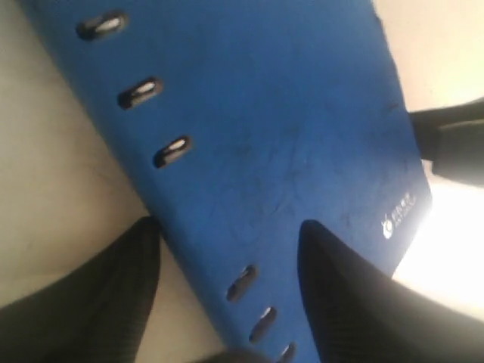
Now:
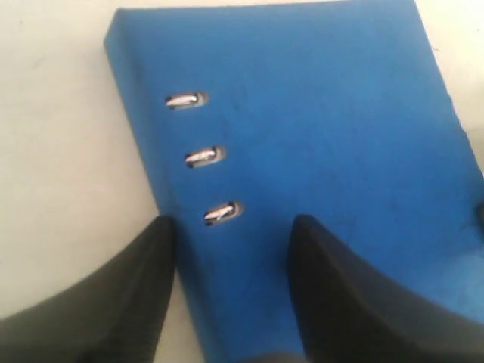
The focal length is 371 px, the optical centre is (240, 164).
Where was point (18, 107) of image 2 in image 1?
out of view
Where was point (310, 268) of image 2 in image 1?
on the gripper
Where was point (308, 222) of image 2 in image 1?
on the gripper
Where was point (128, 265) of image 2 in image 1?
on the gripper
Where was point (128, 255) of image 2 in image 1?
on the gripper
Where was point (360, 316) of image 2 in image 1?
on the gripper
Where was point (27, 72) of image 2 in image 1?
out of view
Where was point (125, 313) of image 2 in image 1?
on the gripper
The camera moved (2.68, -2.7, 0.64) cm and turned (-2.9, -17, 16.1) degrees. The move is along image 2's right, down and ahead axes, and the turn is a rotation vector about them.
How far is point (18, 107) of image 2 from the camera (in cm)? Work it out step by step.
Same point in image 1: out of view, so can't triangulate
Estimated depth: about 11.7 cm
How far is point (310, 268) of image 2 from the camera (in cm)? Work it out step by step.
Same point in image 1: it moves with the camera, so can't triangulate
Estimated depth: about 9.6 cm
